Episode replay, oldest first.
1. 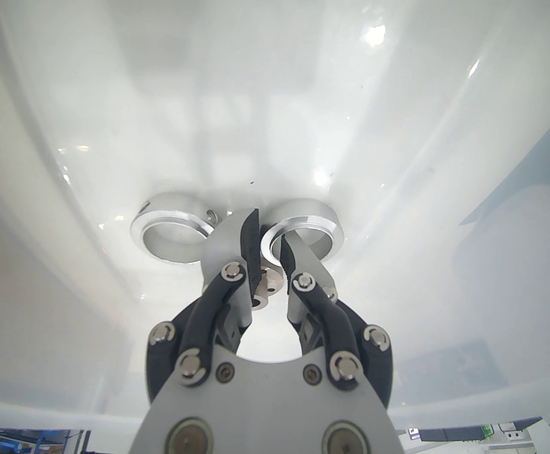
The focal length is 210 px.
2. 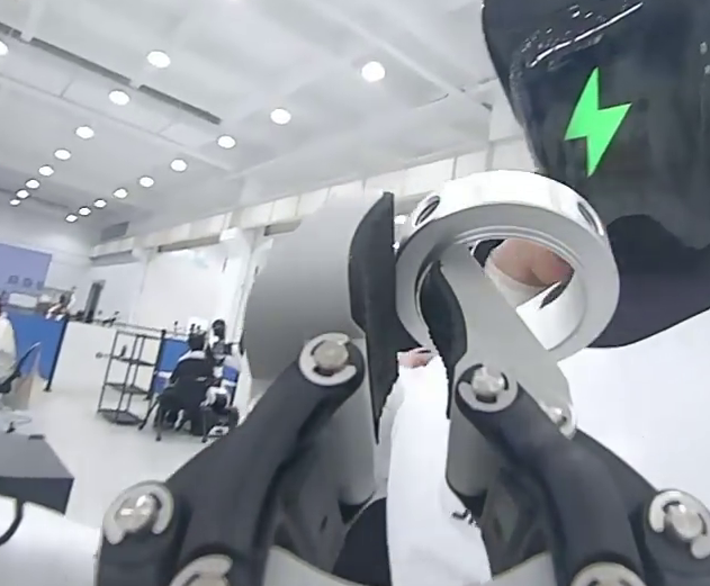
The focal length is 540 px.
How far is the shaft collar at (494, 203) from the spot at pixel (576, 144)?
Around 259 mm.
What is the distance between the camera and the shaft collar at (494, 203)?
The shaft collar at (494, 203) sits about 110 mm away.
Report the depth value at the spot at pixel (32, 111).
I'd estimate 6794 mm.
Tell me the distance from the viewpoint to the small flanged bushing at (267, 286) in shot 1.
Close to 159 mm.
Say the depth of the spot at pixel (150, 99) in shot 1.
76 mm, roughly.
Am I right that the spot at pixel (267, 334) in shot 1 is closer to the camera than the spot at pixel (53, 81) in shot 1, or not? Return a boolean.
false
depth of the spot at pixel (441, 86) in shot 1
The spot at pixel (441, 86) in shot 1 sits about 77 mm away.
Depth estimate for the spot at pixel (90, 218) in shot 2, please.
7252 mm.
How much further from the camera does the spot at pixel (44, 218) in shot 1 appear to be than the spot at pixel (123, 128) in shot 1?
Around 31 mm deeper.
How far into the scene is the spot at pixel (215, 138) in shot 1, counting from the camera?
88 mm or so.
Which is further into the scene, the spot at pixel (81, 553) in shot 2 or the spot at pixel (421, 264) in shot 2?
The spot at pixel (81, 553) in shot 2 is the more distant one.
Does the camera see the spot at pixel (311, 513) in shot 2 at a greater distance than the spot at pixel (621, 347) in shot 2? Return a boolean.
false
